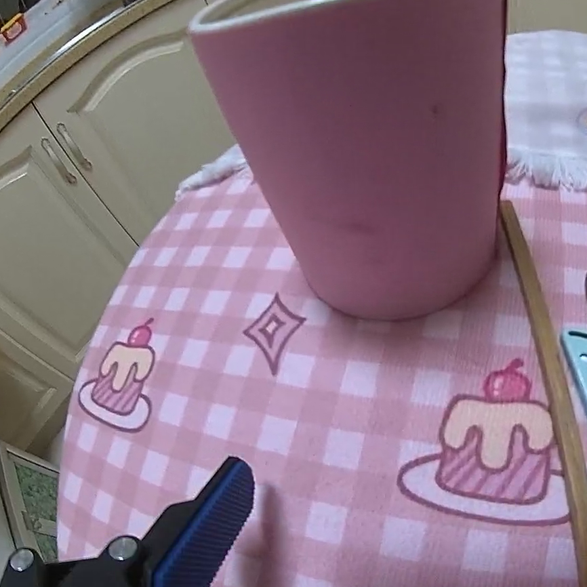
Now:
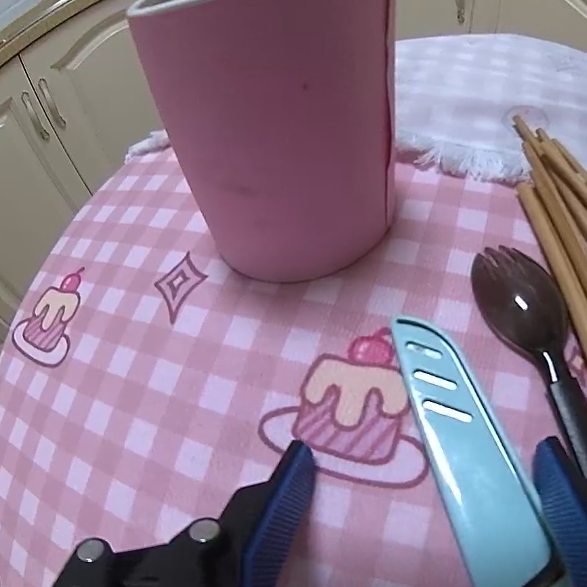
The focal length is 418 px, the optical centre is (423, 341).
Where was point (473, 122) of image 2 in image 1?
[549, 129]
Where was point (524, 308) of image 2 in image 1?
out of view
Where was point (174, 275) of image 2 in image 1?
[266, 320]
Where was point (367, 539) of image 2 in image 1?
[528, 580]
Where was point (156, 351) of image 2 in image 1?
[260, 407]
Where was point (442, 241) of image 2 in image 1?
[552, 260]
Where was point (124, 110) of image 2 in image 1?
[150, 147]
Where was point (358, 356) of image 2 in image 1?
[494, 392]
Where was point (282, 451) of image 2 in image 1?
[428, 502]
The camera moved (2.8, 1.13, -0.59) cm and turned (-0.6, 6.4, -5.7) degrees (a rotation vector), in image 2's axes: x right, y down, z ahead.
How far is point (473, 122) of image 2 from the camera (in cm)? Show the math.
Match in image 1: (549, 129)
Lens distortion: too large to triangulate
Depth: about 20.4 cm
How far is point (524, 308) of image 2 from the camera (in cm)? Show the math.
Match in image 1: out of view, so can't triangulate
Depth: about 14.8 cm
